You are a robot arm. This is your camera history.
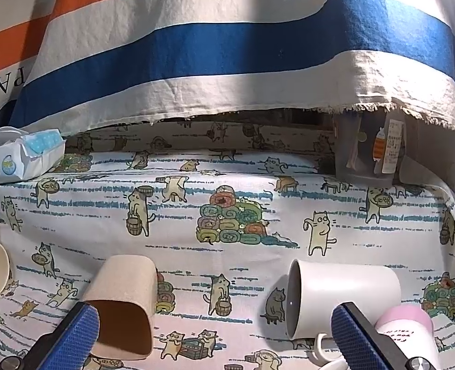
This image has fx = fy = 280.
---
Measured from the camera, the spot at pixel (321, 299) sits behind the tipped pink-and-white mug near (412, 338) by 8.4 centimeters.
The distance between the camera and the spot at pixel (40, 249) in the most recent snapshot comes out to 30.7 centimeters.
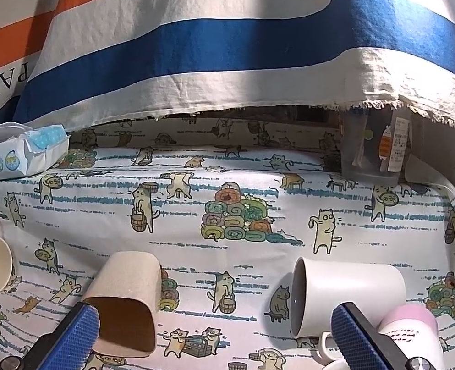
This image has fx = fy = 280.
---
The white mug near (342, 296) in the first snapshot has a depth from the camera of 22.6 centimeters.
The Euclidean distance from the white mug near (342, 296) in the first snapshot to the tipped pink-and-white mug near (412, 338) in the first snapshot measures 8.9 centimeters.
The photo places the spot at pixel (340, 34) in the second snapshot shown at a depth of 22.8 centimeters.
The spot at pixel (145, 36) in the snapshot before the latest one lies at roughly 29.6 centimeters from the camera.
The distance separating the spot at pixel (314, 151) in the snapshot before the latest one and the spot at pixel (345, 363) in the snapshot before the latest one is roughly 31.1 centimeters.
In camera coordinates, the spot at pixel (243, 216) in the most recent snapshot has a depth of 29.0 centimeters.
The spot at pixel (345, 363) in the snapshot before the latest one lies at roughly 19.1 centimeters from the camera.
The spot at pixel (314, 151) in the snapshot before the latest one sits 42.3 centimeters from the camera.
